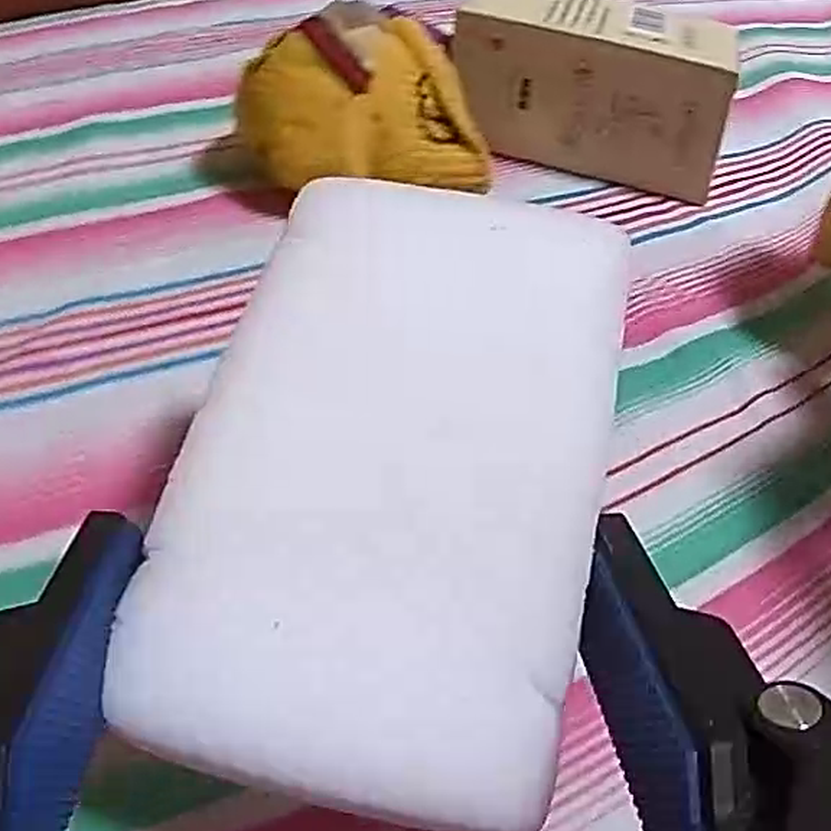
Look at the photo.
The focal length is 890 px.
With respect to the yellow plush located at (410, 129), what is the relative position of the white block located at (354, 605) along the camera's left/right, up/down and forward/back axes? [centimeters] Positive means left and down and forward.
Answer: 2, 8, -16
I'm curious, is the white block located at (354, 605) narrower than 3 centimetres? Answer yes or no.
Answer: no
